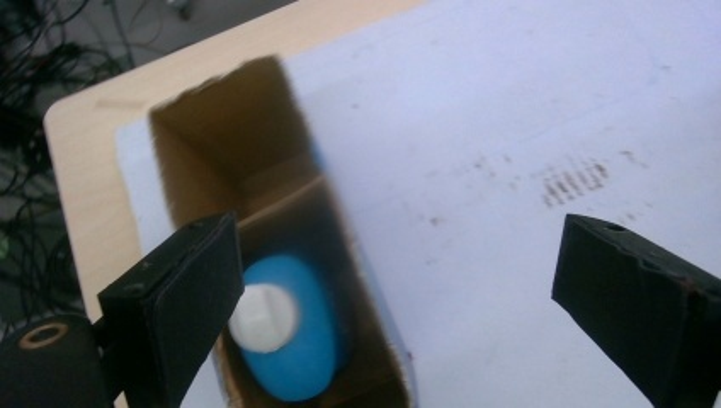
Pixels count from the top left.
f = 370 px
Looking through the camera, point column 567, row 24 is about 0.427 metres away.
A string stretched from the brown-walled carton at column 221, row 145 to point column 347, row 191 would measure 0.134 metres.
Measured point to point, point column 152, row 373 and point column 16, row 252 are 1.418 metres apart.
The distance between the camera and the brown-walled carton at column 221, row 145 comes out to 0.328 metres.
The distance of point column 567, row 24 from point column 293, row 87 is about 0.328 metres.
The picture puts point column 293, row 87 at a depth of 0.427 metres.
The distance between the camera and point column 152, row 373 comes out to 0.063 metres.
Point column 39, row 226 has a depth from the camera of 1.093 metres.
